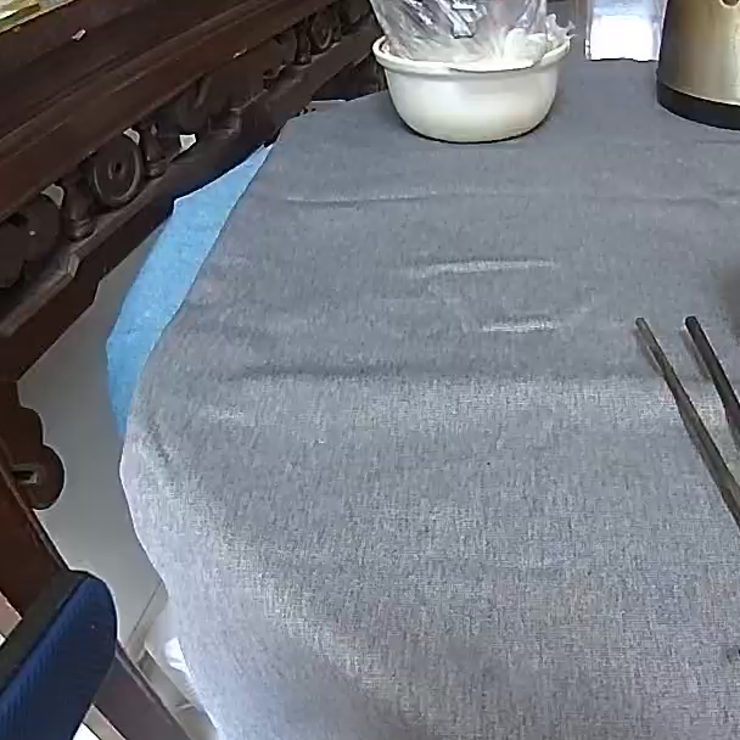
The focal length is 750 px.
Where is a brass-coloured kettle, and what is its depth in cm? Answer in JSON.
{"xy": [729, 41], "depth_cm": 61.4}
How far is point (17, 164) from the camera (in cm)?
41.3
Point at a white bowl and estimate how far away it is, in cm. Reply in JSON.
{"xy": [444, 101], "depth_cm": 61.4}
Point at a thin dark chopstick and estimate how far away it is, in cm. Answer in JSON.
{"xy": [695, 426], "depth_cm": 34.7}
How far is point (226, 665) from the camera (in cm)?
29.4
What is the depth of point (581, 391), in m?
0.376
